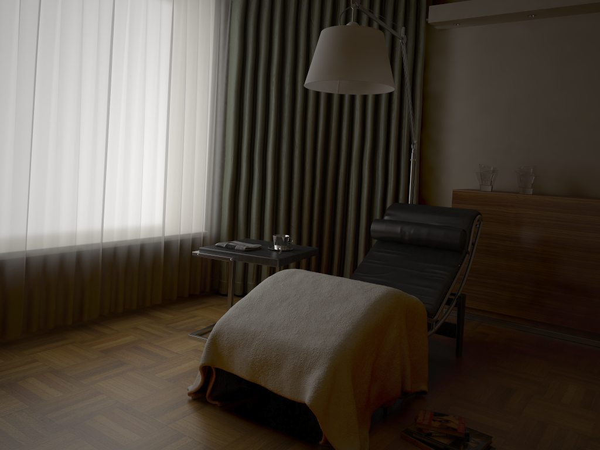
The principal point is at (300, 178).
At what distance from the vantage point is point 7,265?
267cm

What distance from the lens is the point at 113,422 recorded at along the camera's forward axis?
198 cm

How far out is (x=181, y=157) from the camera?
3542mm

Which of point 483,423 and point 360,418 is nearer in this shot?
point 360,418

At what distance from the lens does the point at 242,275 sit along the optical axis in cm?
386

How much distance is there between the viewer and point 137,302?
338 cm

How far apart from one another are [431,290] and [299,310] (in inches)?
37.9

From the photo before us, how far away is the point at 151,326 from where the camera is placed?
3104 millimetres

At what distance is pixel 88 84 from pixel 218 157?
3.74ft

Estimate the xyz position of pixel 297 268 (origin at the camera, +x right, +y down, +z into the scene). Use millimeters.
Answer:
(-16, 694, 4006)

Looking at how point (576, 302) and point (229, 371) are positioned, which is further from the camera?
point (576, 302)

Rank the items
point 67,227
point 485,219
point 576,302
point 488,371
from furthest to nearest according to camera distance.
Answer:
point 485,219 > point 576,302 > point 67,227 > point 488,371

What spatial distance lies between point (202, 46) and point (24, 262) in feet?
6.07

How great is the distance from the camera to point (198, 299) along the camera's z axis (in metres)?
3.75

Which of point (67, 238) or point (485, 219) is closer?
point (67, 238)

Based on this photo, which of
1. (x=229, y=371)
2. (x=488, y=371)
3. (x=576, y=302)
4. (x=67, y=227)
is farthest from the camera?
(x=576, y=302)

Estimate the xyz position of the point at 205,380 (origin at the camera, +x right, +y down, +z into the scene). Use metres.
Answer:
(-0.41, 0.88, 2.25)

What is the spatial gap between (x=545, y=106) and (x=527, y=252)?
1.10 meters

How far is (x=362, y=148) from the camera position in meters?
4.08

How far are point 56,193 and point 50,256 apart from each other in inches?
13.7

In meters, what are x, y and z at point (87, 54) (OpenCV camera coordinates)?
(-1.22, -0.71, 2.97)

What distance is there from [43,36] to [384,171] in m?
2.49

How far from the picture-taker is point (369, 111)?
13.2 feet
